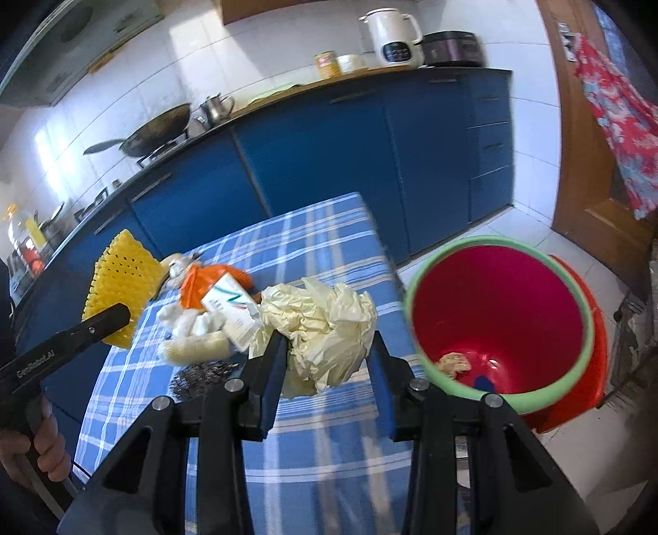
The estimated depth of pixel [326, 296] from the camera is 4.5 inches.
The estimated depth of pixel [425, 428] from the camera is 2.2 inches.
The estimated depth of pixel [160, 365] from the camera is 11.5 inches.
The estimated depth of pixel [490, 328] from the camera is 14.6 inches.
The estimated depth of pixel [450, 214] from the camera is 39.7 inches.
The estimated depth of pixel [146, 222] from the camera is 24.3 inches.
